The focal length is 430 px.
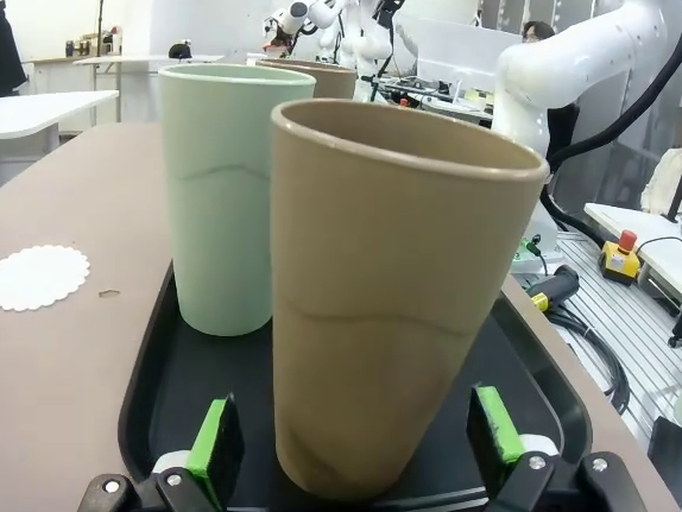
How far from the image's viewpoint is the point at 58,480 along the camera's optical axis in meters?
0.153

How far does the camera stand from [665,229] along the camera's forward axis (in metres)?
0.936

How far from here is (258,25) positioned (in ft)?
14.588

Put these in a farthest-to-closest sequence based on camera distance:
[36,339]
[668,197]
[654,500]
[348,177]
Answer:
[668,197] > [36,339] > [654,500] > [348,177]

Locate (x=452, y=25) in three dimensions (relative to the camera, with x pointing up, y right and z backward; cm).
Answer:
(120.9, 58.5, -199.5)

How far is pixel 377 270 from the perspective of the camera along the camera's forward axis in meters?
0.106

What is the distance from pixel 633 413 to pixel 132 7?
13.214 feet

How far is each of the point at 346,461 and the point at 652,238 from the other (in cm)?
102.8

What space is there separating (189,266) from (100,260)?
0.460 ft

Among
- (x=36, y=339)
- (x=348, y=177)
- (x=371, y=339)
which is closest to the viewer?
(x=348, y=177)

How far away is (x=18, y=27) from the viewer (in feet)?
10.905

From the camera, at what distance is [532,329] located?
32.2cm

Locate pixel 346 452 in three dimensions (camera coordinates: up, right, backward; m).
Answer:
(-0.074, 0.002, -0.152)

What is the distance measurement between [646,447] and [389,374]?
474 millimetres

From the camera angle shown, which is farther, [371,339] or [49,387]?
[49,387]

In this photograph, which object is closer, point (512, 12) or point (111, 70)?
point (111, 70)

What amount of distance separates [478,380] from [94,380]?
23.6cm

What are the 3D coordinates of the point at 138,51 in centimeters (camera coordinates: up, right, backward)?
(175.3, -173.3, -313.2)

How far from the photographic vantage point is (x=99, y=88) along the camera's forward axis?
3.121 meters

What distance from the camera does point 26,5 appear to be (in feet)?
10.651

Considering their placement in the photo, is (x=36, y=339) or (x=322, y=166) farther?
(x=36, y=339)

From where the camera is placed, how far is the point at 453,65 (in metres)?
2.153

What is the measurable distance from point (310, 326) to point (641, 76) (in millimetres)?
3626
